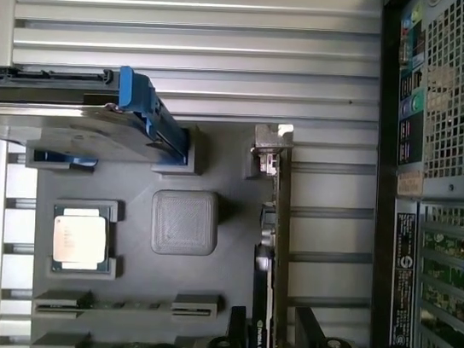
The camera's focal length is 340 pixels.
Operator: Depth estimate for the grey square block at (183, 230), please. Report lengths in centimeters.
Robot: Its depth is about 14.8 centimeters.
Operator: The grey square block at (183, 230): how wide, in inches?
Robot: Close to 1.1 inches.
